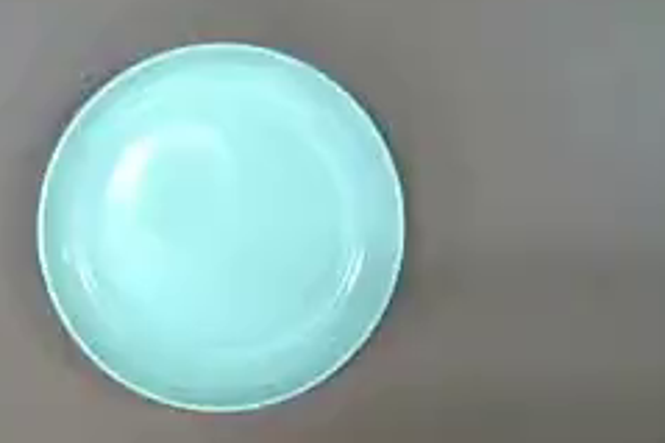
I need the width of the green plate near (x=221, y=201). No need to be exact.
Answer: 20 centimeters
How far does the camera sit from the green plate near (x=221, y=201)? No need to be exact.
Answer: 60 centimeters
